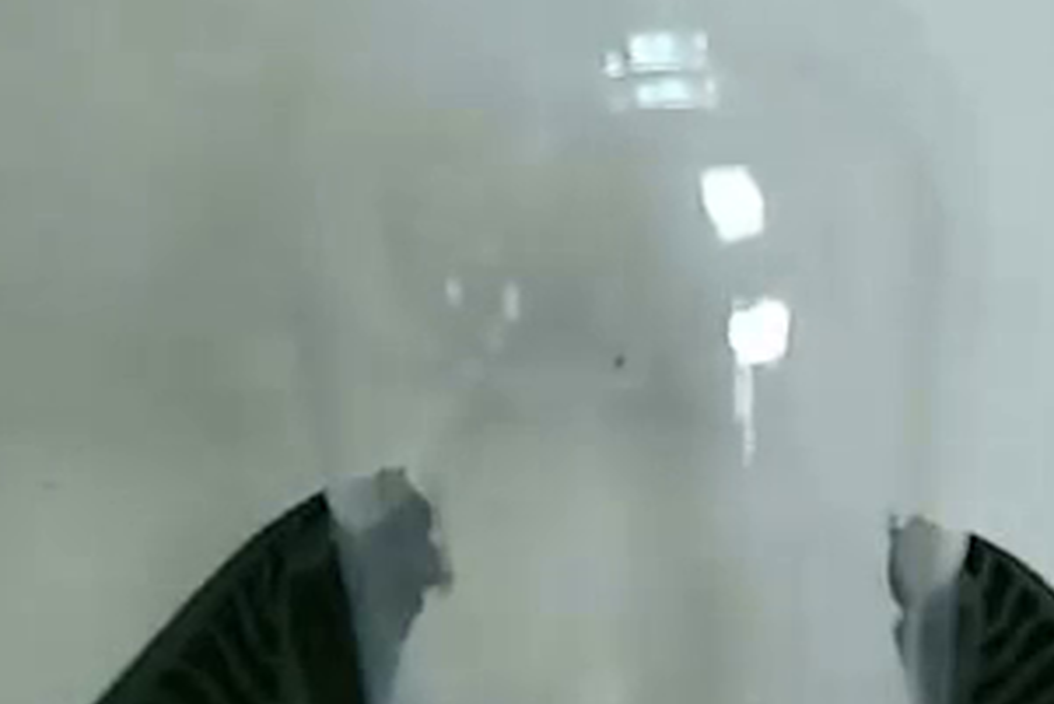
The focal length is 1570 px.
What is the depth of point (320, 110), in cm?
13.2
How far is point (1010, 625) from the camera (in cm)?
11.7
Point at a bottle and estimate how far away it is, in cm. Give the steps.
Pixel: (625, 355)
Opposite edges: (323, 436), (940, 436)
Apparent span = 940 - 323 = 617 px
True span ~ 5.7 cm
Depth = focal length * true span / apparent span = 1570 * 5.7 / 617 = 14.5 cm
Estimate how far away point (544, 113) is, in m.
0.133
